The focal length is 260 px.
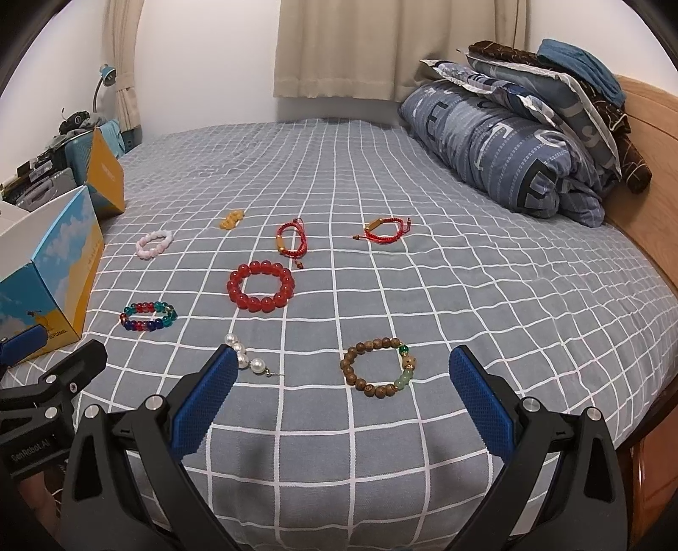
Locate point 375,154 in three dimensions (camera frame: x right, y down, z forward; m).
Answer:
(0.101, -0.423, 0.834)

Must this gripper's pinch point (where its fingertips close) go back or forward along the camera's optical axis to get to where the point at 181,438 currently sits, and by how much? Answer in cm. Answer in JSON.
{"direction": "back", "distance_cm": 7.6}

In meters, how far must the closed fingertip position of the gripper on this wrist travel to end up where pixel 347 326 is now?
0.103

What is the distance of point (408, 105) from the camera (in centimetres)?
93.0

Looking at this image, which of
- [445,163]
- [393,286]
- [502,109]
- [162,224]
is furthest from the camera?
[445,163]

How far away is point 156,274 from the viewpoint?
266 mm

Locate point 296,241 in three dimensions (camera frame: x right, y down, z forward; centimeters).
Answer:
(-6.5, -4.5, 33.9)

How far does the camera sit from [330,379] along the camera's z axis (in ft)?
0.609

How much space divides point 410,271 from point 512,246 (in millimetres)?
199

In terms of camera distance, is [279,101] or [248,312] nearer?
[248,312]

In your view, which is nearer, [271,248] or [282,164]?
[271,248]

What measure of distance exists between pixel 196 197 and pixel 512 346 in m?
0.600

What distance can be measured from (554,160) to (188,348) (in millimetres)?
661

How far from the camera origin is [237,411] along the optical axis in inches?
6.09

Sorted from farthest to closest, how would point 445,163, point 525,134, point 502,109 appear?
point 445,163 → point 502,109 → point 525,134

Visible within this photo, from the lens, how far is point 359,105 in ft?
3.460

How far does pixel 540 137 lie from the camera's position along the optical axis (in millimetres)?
385

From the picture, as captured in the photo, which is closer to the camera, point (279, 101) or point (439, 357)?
point (439, 357)

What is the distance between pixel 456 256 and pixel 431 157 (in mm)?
689

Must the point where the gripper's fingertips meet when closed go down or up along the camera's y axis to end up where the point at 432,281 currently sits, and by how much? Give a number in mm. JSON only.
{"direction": "up", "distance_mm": 30}

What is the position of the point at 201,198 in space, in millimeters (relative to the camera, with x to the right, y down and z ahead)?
(-307, -164, 474)

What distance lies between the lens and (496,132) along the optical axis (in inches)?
18.80

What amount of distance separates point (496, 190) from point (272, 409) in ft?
2.078

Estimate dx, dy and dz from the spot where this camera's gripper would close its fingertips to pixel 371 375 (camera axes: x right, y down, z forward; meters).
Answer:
(0.019, 0.041, 0.063)

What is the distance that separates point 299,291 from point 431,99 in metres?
0.917

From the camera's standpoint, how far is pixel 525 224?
1.399ft

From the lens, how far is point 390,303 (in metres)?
0.259
